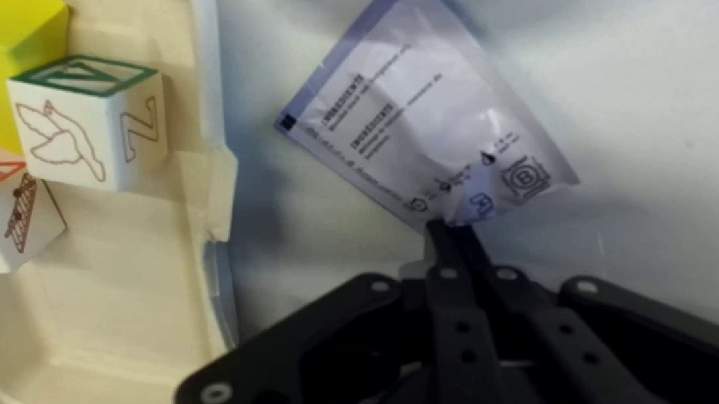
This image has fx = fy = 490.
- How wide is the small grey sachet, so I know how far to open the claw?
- about 7.8cm
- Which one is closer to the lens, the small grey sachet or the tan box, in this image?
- the small grey sachet
